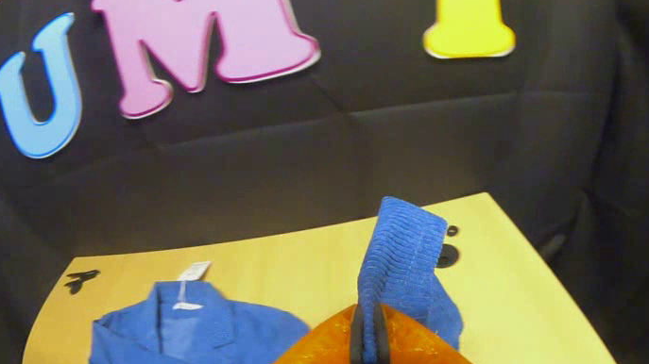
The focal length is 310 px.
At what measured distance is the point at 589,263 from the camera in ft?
1.68

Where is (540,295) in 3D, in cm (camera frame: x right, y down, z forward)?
(26.9, 16.6, 28.0)

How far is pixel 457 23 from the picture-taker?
345 mm

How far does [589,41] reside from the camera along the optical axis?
31.6 cm

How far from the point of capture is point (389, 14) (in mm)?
346

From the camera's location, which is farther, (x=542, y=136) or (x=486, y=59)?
(x=542, y=136)

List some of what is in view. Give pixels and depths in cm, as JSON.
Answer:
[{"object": "pale yellow tabletop", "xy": [508, 291], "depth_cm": 30.7}, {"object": "small white tag", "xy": [190, 274], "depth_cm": 48.9}, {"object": "sleeve", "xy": [401, 254], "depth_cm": 15.4}]

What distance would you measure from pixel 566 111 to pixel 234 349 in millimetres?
698

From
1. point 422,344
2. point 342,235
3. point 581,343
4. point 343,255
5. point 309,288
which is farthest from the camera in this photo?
point 342,235

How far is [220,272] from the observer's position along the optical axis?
0.50 metres

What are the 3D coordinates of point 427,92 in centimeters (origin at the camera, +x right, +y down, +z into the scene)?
(15.2, -15.4, 41.4)

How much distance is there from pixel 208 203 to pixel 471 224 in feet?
1.54

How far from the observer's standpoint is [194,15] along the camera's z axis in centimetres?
34.3

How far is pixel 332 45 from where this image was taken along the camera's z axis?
1.235 ft

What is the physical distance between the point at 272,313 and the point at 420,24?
50.2 cm

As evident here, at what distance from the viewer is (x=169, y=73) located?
0.39 m

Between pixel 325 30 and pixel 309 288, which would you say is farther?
pixel 309 288

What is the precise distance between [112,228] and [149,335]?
354 mm
